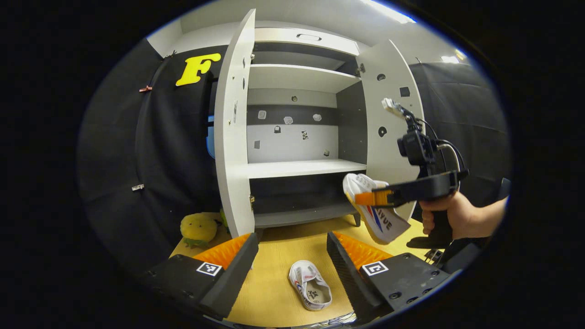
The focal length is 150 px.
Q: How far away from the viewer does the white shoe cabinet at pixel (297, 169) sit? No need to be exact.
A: 0.52 m.
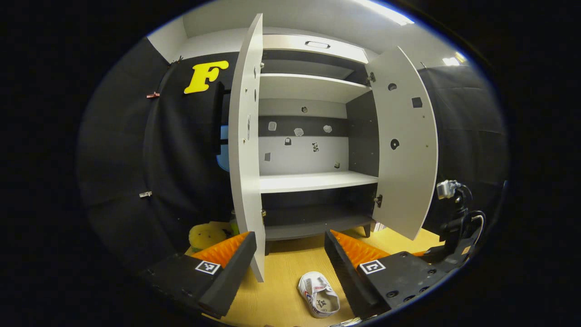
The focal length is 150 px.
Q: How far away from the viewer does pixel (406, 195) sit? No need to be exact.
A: 0.34 m.
